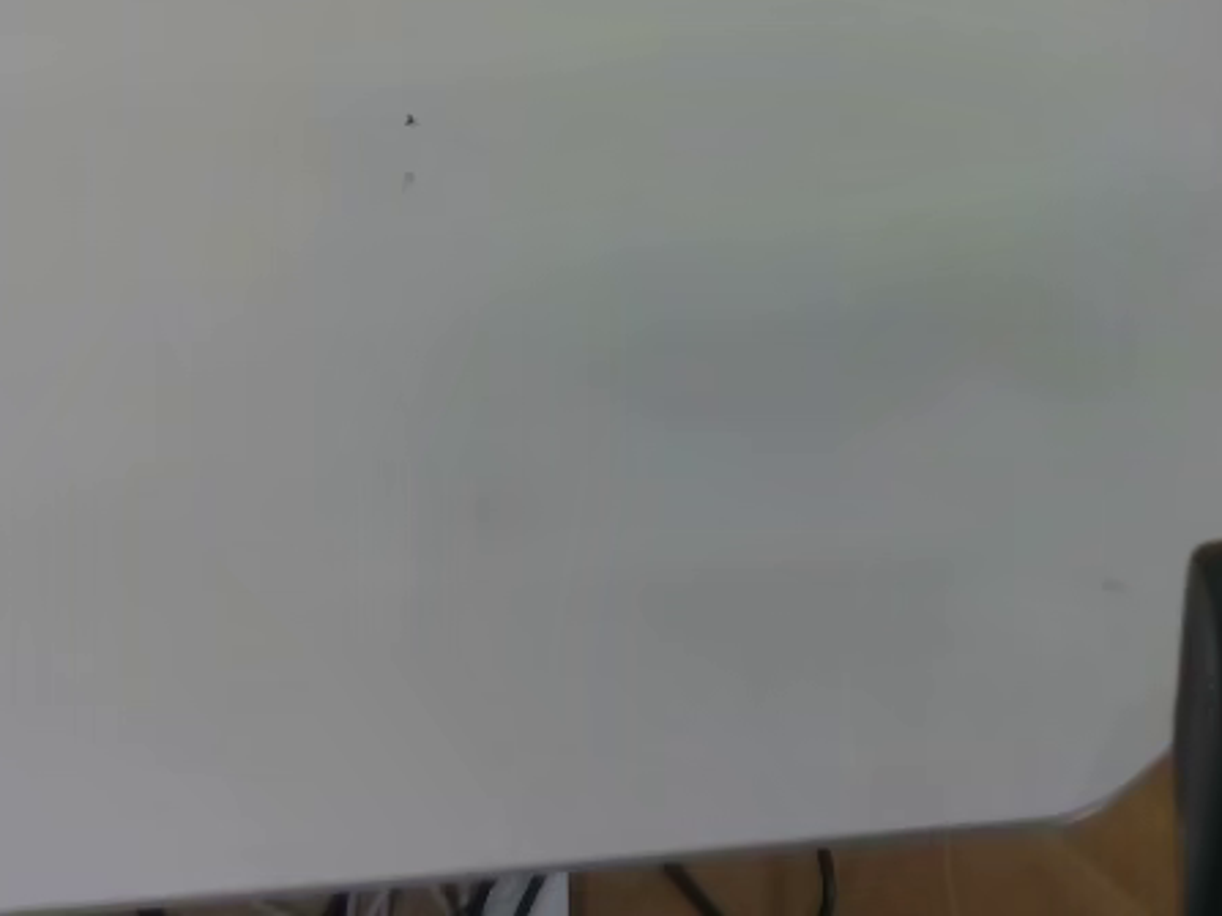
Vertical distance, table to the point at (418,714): 0.0 centimeters
